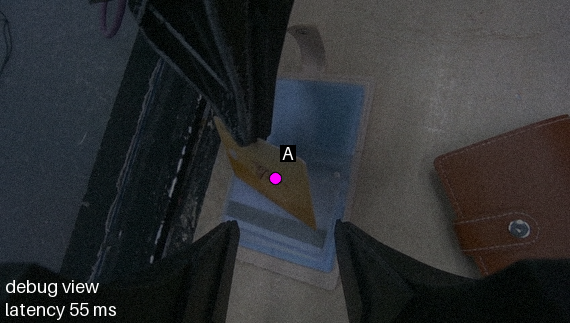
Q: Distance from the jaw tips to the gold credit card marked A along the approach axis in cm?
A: 2.7
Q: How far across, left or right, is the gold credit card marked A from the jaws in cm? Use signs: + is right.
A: -0.6
